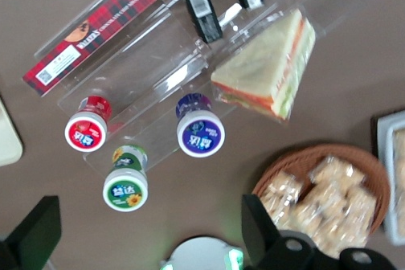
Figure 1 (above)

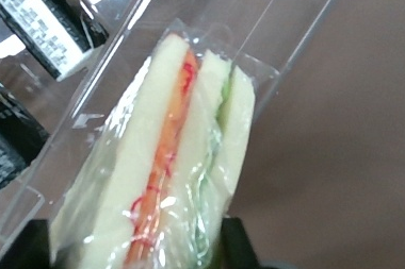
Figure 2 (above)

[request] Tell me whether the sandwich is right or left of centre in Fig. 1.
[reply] Right.
